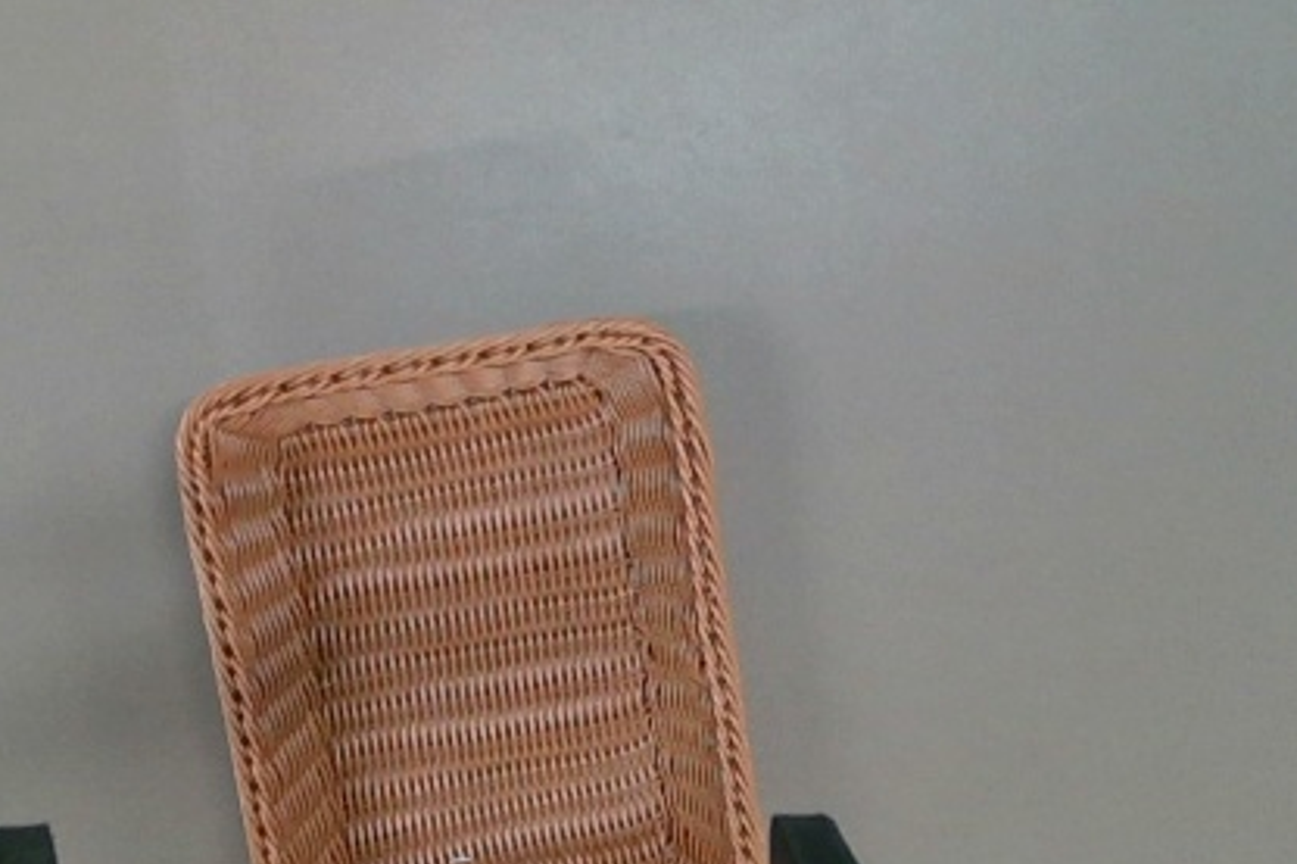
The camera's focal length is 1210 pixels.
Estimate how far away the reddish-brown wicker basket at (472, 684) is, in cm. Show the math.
Real size ≈ 24.1 cm
Edge pixels: (230, 729), (732, 649)
Size in pixels = √((732 − 230)² + (729 − 649)²) = 508 px
Depth = focal length × real size ÷ size in pixels = 1210 × 24.1 ÷ 508 = 57.4 cm
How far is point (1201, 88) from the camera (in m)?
0.599
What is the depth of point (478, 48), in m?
0.597
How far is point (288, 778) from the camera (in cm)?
59.7
